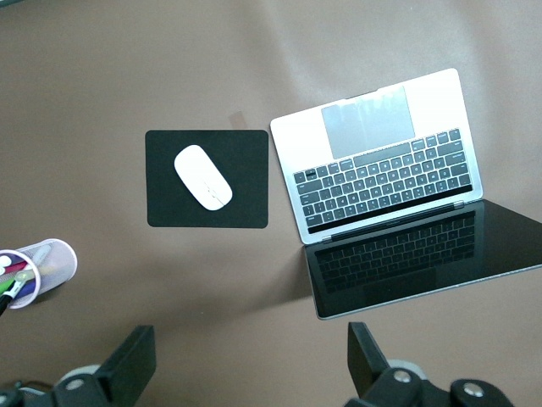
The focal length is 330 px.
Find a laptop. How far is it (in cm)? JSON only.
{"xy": [383, 157], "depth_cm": 52.2}
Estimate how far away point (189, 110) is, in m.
0.535
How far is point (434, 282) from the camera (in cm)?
35.6
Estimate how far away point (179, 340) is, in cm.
58.1
